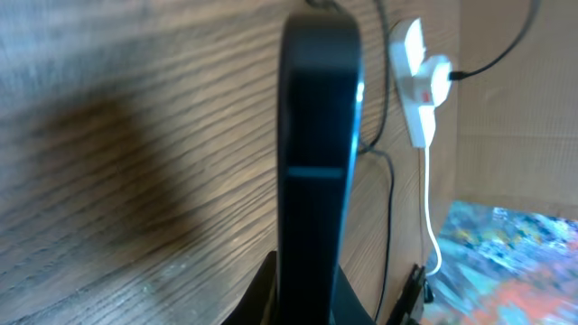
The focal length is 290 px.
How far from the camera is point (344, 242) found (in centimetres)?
32.8

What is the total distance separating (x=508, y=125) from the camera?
756 millimetres

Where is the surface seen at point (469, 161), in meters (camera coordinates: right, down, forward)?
(0.519, -0.006, 0.844)

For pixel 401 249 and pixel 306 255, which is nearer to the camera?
pixel 306 255

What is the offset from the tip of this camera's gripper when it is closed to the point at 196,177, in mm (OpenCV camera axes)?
(-53, -25, 76)

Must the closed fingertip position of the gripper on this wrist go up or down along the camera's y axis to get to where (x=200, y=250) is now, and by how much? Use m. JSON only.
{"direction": "down", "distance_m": 0.020}

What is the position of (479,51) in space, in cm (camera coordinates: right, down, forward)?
(47.7, -28.3, 73.2)

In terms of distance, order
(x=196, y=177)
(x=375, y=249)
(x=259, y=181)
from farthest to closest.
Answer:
(x=375, y=249) > (x=259, y=181) > (x=196, y=177)

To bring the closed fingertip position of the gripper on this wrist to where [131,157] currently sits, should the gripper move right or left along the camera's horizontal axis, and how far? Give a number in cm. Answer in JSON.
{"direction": "left", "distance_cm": 7.6}

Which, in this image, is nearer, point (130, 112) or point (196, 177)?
point (130, 112)

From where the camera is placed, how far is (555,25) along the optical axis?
2.088 feet

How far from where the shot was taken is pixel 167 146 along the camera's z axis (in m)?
0.156

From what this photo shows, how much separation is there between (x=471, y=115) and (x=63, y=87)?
2.960 ft

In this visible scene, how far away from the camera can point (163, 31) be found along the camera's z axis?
5.83 inches

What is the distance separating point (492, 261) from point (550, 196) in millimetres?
278

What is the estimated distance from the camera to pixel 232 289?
0.202 metres

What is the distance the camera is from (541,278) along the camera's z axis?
85.7cm

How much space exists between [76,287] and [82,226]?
0.090 ft

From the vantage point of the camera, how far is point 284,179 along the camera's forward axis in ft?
0.153

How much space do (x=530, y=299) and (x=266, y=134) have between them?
3.646 ft

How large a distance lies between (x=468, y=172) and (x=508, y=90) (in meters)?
0.248

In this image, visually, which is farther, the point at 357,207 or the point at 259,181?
the point at 357,207

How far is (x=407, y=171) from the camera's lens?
1.590ft

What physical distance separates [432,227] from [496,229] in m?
0.367

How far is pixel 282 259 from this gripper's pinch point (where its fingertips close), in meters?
0.043

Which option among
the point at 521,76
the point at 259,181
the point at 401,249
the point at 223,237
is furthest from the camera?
the point at 521,76

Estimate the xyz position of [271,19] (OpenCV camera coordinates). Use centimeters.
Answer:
(-1.3, -10.2, 20.6)
